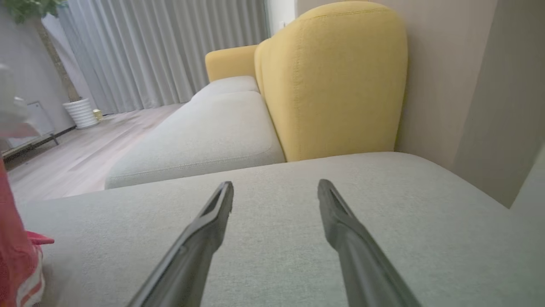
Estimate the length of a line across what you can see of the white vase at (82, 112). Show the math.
Real span ≈ 27.1 cm
Edge pixels: (72, 117), (91, 108)
Span in the image = sqrt((91 - 72)^2 + (117 - 108)^2) = 21 px
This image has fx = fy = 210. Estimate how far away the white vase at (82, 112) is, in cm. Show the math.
Distance = focal length * real span / span in the image = 210 * 27.1 / 21 = 271.0 cm
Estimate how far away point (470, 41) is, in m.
0.36
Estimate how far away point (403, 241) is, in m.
0.25
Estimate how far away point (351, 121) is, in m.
0.54
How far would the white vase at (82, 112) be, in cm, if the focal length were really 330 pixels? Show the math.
Distance = focal length * real span / span in the image = 330 * 27.1 / 21 = 425.9 cm
